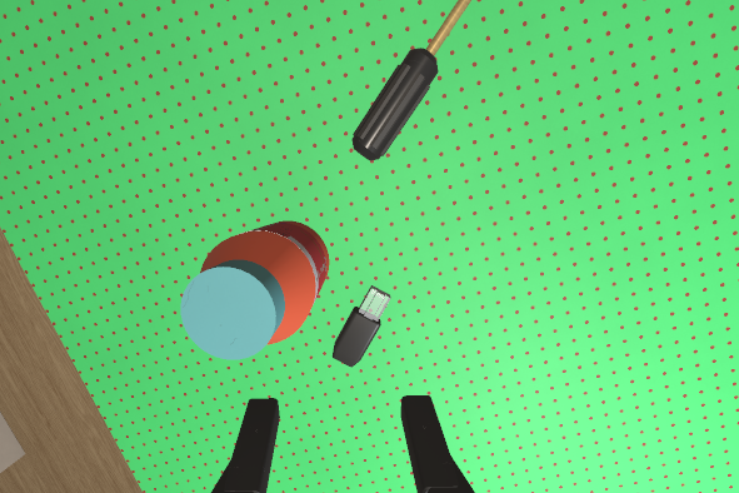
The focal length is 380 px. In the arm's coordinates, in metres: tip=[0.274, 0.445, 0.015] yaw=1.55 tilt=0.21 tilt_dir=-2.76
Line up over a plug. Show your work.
Plug: at (360, 328)
Spot straight below the gripper: (349, 330)
Gap right in the picture ≈ 0.006 m
Gap up in the picture ≈ 0.001 m
Picture right, in the arm's axes = (cos(yaw), sin(yaw)) = (cos(1.55), sin(1.55)) = (0.021, 1.000)
Picture up, in the arm's axes = (-sin(yaw), cos(yaw)) = (-1.000, 0.021)
Move = gap right × picture right + gap up × picture up = 0.006 × (0.021, 1.000) + 0.001 × (-1.000, 0.021) = (-0.001, 0.006) m
Goal = tip + move = (0.274, 0.445) + (-0.001, 0.006) = (0.273, 0.451) m
Distance to move = √((-0.001)² + 0.006²) = 0.006 m
Already lined up (within 0.02 m)? 0.006 < 0.02, so yes
